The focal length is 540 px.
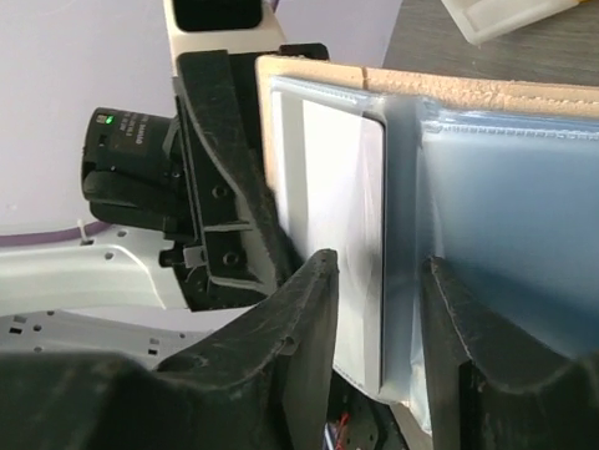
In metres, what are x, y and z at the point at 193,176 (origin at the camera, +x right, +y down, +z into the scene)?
(-0.045, -0.021, 0.245)

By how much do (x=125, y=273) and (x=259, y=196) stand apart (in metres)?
0.209

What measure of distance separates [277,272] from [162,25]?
607 millimetres

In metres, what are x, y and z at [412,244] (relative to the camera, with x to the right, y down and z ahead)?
(0.029, 0.005, 0.134)

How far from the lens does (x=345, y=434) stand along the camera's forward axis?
554 millimetres

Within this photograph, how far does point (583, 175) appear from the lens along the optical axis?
0.090m

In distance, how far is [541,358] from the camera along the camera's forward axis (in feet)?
0.236

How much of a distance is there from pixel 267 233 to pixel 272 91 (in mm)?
48

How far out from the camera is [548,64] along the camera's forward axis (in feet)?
1.147

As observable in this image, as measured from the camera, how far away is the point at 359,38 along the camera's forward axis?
73.4 centimetres

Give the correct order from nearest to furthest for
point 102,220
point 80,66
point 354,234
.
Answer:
1. point 354,234
2. point 102,220
3. point 80,66

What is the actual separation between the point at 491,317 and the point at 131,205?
0.283 meters

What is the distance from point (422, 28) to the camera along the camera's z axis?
57.7cm

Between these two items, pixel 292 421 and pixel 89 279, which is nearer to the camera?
pixel 292 421

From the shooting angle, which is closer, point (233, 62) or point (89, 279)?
point (233, 62)

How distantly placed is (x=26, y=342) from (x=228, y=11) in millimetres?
332

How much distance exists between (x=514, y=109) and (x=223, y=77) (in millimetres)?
156

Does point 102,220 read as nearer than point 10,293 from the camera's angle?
Yes

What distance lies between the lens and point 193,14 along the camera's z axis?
0.842ft

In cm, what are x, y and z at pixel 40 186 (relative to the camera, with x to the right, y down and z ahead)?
(-33.0, -5.2, 75.8)

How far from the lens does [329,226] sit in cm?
15.7

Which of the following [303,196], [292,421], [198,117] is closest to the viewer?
[292,421]

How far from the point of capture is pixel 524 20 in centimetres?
33.9
